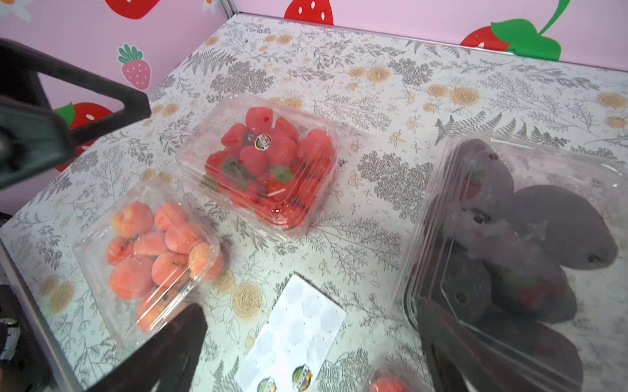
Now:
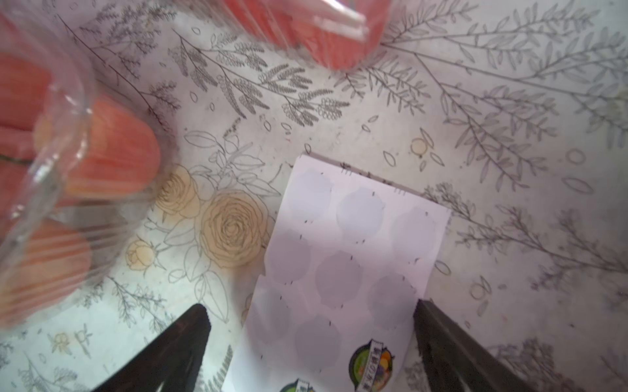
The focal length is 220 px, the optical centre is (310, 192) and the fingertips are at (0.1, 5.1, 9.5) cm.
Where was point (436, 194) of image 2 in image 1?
[327, 285]
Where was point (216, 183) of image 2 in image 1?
[242, 277]
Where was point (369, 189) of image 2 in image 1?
[302, 284]
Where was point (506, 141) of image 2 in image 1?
[351, 265]
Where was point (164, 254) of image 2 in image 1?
[214, 310]
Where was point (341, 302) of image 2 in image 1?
[296, 342]
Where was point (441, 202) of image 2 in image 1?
[329, 289]
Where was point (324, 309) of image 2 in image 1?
[288, 344]
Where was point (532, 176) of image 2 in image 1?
[360, 279]
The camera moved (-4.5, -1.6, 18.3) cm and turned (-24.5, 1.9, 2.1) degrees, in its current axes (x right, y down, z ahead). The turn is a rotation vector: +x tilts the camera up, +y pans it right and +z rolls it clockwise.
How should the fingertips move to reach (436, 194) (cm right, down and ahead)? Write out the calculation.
In image 1: (327, 285)
Lens distortion: small
Without the rotation = (327, 285) rotated by (24.5, -1.9, -2.1) degrees = (320, 185)
Parallax in x = 320 - 436 = -116 px
Pixels from centre = 320 - 310 = 10 px
Depth = (focal length * move right - pixels from centre * move ahead) / parallax = (220 * (-4.5) - 10 * 18.3) / (-116) = (-990 - 183) / (-116) = -1173 / (-116) = 10.1 cm
Right of the camera = (x - centre x) * depth / focal length = (436 - 310) * 10.1 / 220 = 5.8 cm
Down from the camera = (y - centre y) * depth / focal length = (194 - 192) * 10.1 / 220 = 0.1 cm
From the fingertips = (right, down, depth) - fingertips = (5.8, 0.1, 10.1) - (0.1, 5.1, 9.5) = (5.7, -5.0, 0.6) cm
Between the fingers? no
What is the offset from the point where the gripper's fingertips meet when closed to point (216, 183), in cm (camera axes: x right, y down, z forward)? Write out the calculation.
In image 1: (242, 277)
Lens distortion: small
Without the rotation = (242, 277) rotated by (24.5, -1.9, -2.1) degrees = (240, 182)
Parallax in x = 240 - 216 = 24 px
Pixels from centre = 240 - 310 = -70 px
Depth = (focal length * move right - pixels from centre * move ahead) / parallax = (220 * (-4.5) - (-70) * 18.3) / 24 = (-990 - (-1281)) / 24 = 291 / 24 = 12.1 cm
Right of the camera = (x - centre x) * depth / focal length = (216 - 310) * 12.1 / 220 = -5.2 cm
Down from the camera = (y - centre y) * depth / focal length = (183 - 192) * 12.1 / 220 = -0.5 cm
From the fingertips = (right, down, depth) - fingertips = (-5.2, -0.5, 12.1) - (0.1, 5.1, 9.5) = (-5.3, -5.6, 2.6) cm
Between the fingers? no
